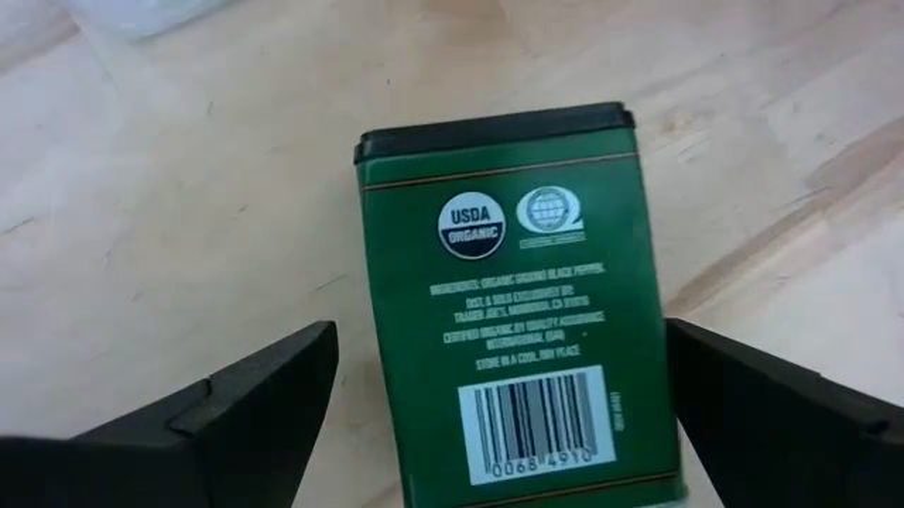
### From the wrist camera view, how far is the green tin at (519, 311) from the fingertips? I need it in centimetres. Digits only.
2.8

